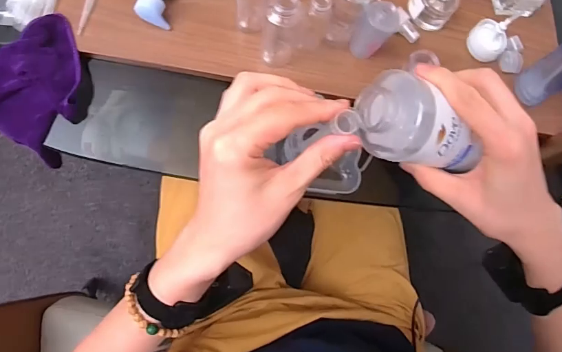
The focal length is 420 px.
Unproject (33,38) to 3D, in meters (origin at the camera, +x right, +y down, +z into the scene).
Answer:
(-0.289, -0.152, 0.412)

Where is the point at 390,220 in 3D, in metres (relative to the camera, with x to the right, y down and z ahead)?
(0.187, 0.081, 0.703)

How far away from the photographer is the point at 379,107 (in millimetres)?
277

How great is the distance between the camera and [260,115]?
27.4 centimetres

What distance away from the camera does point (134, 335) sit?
1.099 ft

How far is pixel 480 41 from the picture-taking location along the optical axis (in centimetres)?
48.1

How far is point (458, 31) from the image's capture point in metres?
0.505

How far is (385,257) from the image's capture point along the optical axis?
0.654 m

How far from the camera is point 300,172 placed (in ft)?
0.957

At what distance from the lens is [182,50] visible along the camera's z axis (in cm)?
45.1

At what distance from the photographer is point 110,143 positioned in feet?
2.559

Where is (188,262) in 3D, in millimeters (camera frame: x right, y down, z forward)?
(-65, 65, 300)
